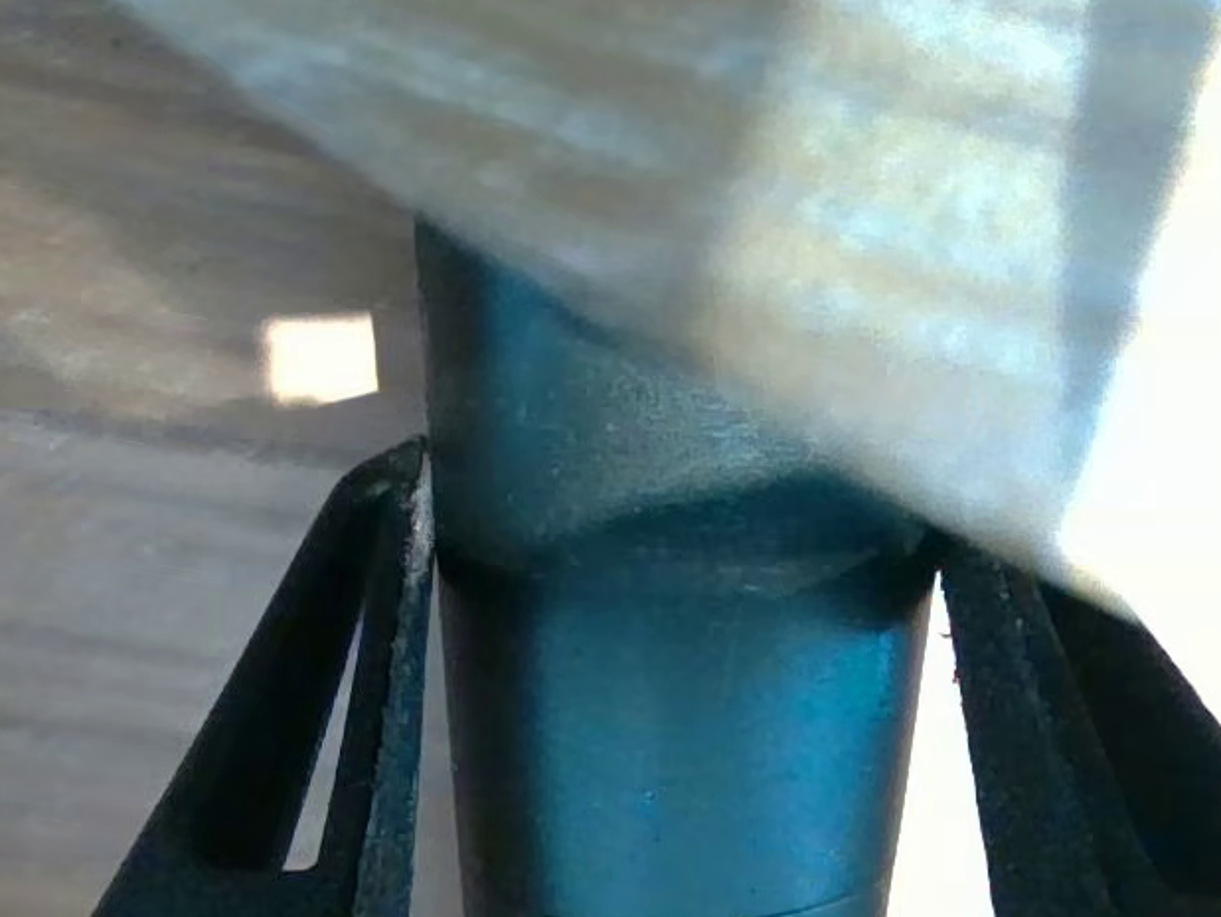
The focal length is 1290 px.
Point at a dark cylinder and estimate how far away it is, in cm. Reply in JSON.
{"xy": [678, 580], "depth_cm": 12.0}
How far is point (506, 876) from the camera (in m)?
0.138
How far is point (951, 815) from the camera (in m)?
0.177
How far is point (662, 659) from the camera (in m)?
0.122
